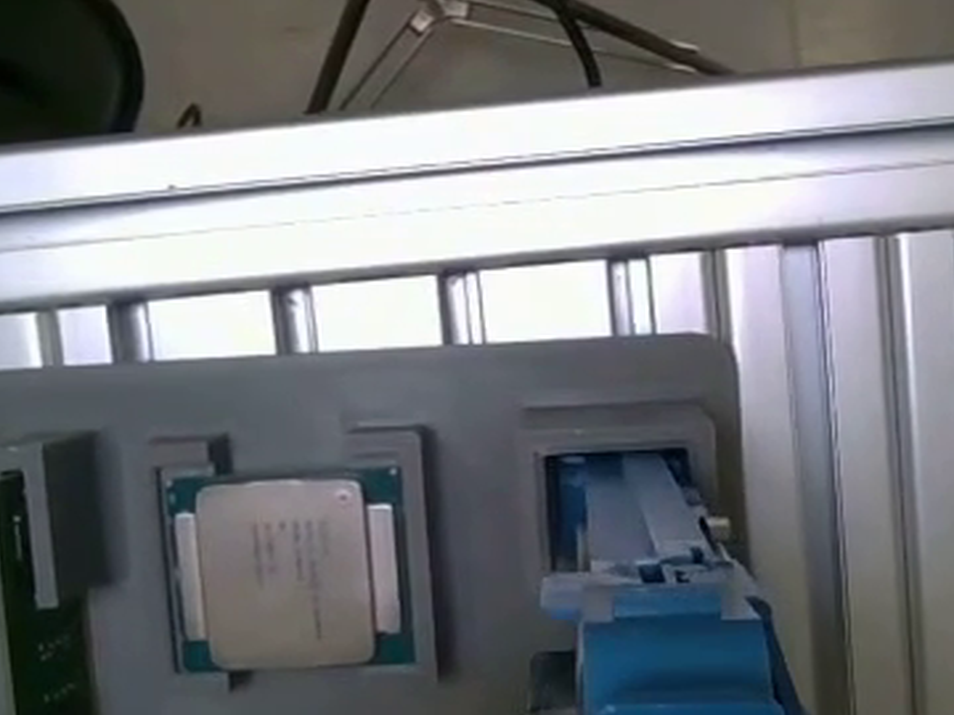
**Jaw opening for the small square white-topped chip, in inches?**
1.4

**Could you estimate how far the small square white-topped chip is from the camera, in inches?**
9.0

